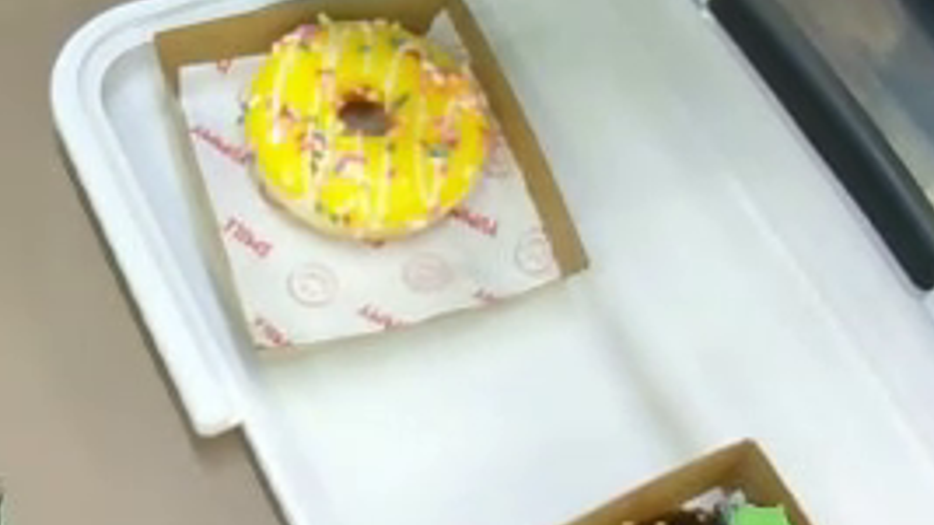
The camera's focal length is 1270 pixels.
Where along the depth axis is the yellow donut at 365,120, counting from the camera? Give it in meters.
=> 0.479 meters.
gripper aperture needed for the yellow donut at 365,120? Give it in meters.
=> Maybe 0.092 meters.
